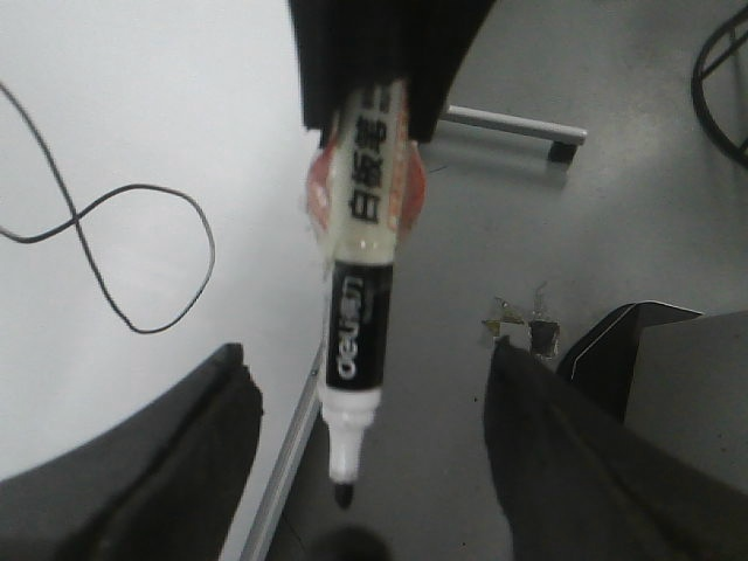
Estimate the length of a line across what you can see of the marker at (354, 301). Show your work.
Actual size ≈ 9.4 cm
Edges: (335, 494), (376, 85)
Size in the image = √((376 − 335)² + (494 − 85)²) = 411 px
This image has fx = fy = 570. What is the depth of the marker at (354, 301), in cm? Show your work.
Depth = focal length × actual size / size in the image = 570 × 9.4 / 411 = 13.0 cm
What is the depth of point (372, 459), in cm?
102.0
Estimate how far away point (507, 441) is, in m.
0.107
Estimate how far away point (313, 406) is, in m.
0.395
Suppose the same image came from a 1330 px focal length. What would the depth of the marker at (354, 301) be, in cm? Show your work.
Depth = focal length × actual size / size in the image = 1330 × 9.4 / 411 = 30.4 cm
